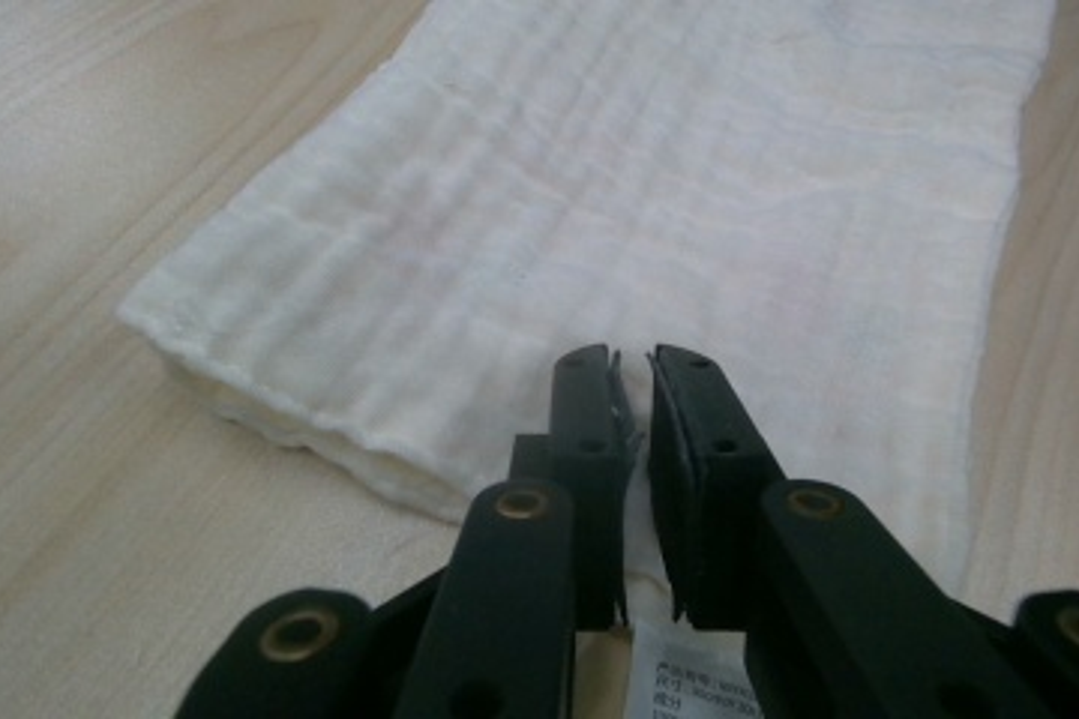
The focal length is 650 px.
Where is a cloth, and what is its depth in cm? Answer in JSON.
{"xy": [651, 226], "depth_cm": 12.4}
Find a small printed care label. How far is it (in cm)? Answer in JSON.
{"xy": [669, 675], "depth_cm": 8.9}
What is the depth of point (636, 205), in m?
0.127
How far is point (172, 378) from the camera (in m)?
0.111
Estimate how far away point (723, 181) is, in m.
0.140
